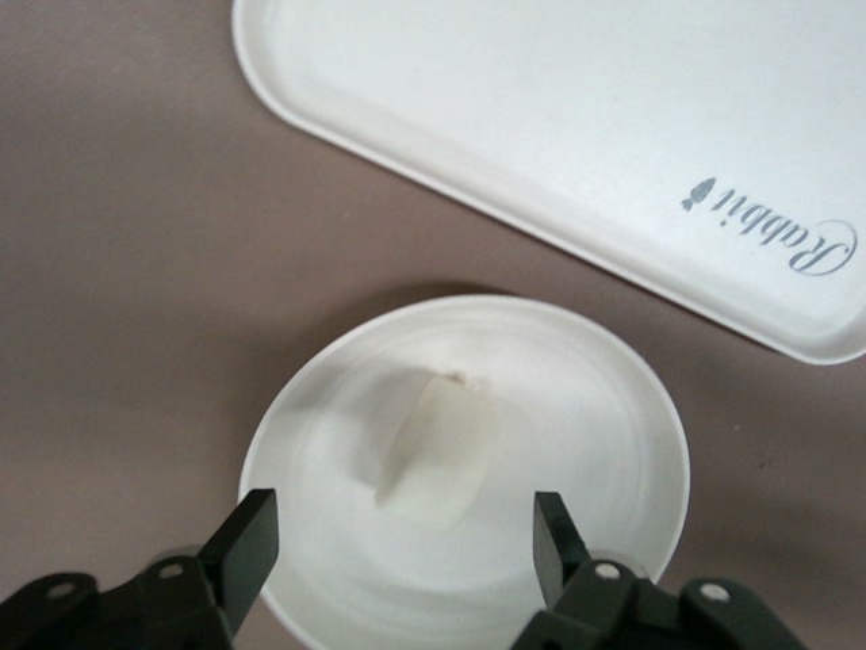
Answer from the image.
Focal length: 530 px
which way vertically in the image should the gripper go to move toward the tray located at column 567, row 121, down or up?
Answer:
up
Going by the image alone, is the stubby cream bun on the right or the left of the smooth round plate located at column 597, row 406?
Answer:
left
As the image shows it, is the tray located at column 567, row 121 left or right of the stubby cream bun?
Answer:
right
